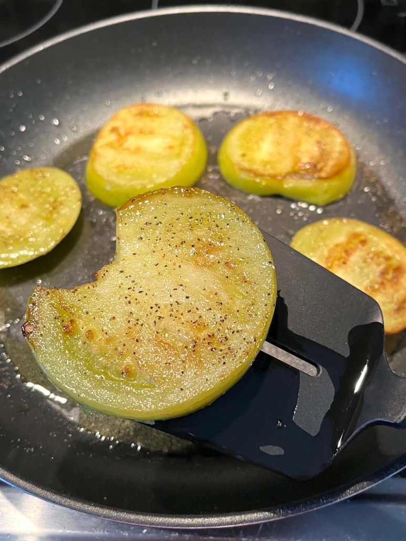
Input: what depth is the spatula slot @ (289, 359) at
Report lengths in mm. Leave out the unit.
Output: 234
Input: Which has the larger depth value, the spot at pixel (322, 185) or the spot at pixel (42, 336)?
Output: spot at pixel (322, 185)
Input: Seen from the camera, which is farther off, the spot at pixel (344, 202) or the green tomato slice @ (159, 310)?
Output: spot at pixel (344, 202)
